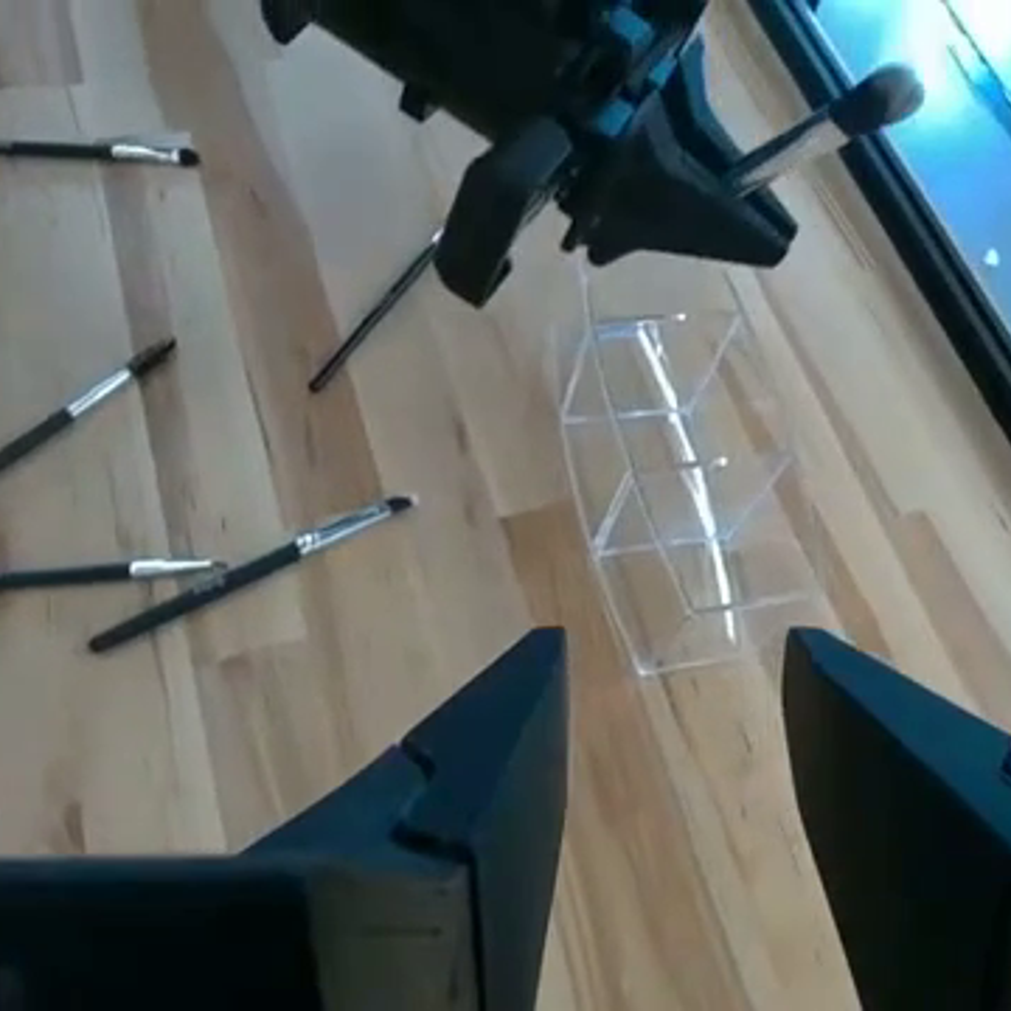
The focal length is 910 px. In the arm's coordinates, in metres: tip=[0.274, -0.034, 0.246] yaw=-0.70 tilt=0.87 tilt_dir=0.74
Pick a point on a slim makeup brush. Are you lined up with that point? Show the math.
Slim makeup brush: pixel (813, 127)
Where the gripper would land if it went straight down: (526, 890)
Error right in the image ≈ 0.072 m
Error up in the image ≈ 0.217 m
Image right, in the arm's axes = (cos(yaw), sin(yaw)) = (cos(-0.70), sin(-0.70)) = (0.765, -0.644)
Image up, in the arm's axes = (-sin(yaw), cos(yaw)) = (0.644, 0.765)
Move = error right × image right + error up × image up = 0.072 × (0.765, -0.644) + 0.217 × (0.644, 0.765) = (0.195, 0.120) m
Target = tip + move = (0.274, -0.034) + (0.195, 0.120) = (0.469, 0.086) m
Distance to move = √(0.195² + 0.120²) = 0.229 m
Lined up (within 0.02 m)? 0.229 ≥ 0.02, so no
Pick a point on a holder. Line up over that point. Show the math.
Holder: pixel (658, 495)
Where the gripper would land if it went straight down: (526, 890)
Error right in the image ≈ 0.054 m
Error up in the image ≈ 0.170 m
Image right, in the arm's axes = (cos(yaw), sin(yaw)) = (cos(-0.70), sin(-0.70)) = (0.765, -0.644)
Image up, in the arm's axes = (-sin(yaw), cos(yaw)) = (0.644, 0.765)
Move = error right × image right + error up × image up = 0.054 × (0.765, -0.644) + 0.170 × (0.644, 0.765) = (0.151, 0.095) m
Target = tip + move = (0.274, -0.034) + (0.151, 0.095) = (0.425, 0.061) m
Distance to move = √(0.151² + 0.095²) = 0.178 m
Already lined up (within 0.02 m)? 0.178 ≥ 0.02, so no
